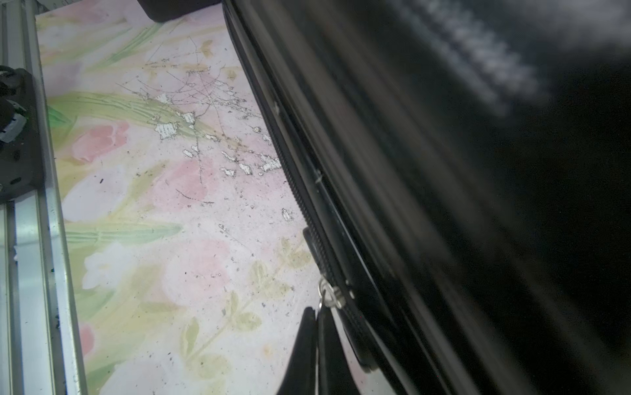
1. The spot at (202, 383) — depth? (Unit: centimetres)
17.8 centimetres
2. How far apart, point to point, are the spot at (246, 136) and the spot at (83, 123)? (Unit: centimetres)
21.4 centimetres
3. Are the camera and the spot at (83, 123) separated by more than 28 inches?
no
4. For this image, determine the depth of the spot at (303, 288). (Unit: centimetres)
20.4 centimetres
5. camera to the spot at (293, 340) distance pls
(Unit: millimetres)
75 millimetres
